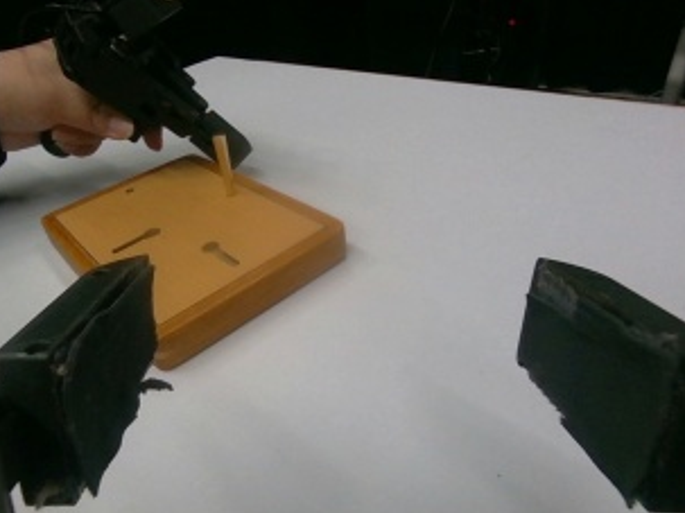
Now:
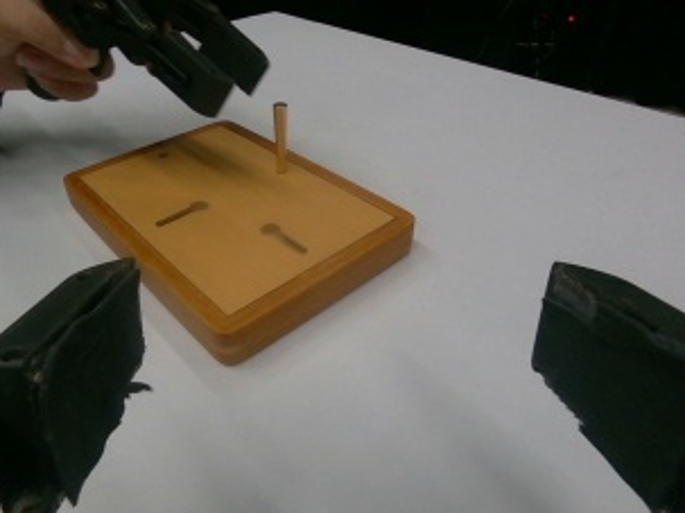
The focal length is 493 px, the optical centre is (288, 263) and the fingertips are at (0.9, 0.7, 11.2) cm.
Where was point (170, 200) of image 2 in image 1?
[128, 229]
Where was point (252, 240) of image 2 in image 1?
[192, 258]
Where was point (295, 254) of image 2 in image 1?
[228, 266]
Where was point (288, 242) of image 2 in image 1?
[224, 257]
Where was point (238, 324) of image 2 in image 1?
[165, 331]
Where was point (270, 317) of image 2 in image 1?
[196, 325]
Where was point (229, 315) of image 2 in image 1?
[160, 324]
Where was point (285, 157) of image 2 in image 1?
[233, 182]
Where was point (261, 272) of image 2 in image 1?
[195, 285]
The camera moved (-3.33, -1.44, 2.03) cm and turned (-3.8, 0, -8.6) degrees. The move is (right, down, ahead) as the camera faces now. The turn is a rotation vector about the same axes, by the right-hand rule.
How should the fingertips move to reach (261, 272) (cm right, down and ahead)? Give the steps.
Same point in image 1: (195, 285)
Lens distortion: small
Without the rotation = (195, 285) rotated by (3.8, 0, 8.6) degrees = (195, 238)
Parallax in x = 195 − 261 = -66 px
Pixels from centre = 195 − 288 = -93 px
Depth = (focal length × move right − pixels from centre × move ahead) / parallax = (493 × (-3.33) − (-93) × 2.03) / (-66) = (-1641.69 − (-188.79)) / (-66) = -1452.9 / (-66) = 22.0 cm
Right of the camera = (x − centre x) × depth / focal length = (261 − 288) × 22.0 / 493 = -1.2 cm
Down from the camera = (y − centre y) × depth / focal length = (272 − 263) × 22.0 / 493 = 0.4 cm
From the fingertips = (right, down, depth) − fingertips = (-1.2, 0.4, 22.0) − (0.9, 0.7, 11.2) = (-2.1, -0.3, 10.8) cm
Is that point where the fingertips would close? no
